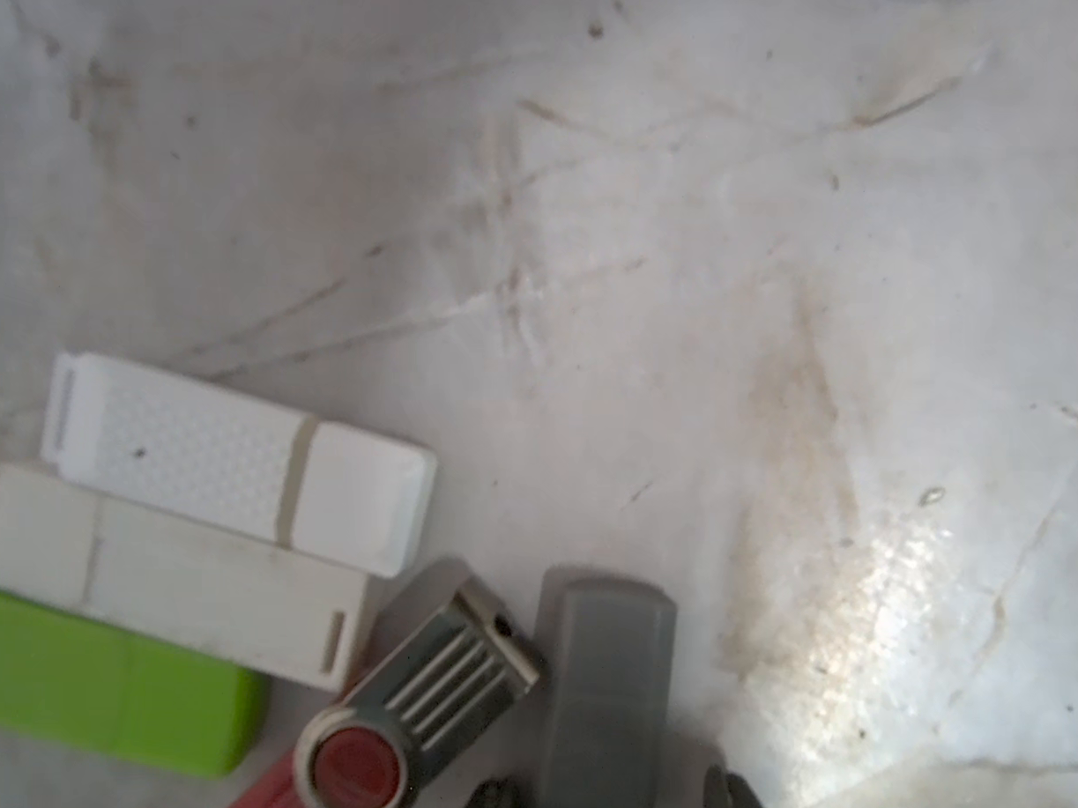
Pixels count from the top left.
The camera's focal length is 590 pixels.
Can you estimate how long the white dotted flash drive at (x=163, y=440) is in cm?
5.1
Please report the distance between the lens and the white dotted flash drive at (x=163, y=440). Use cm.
7.7
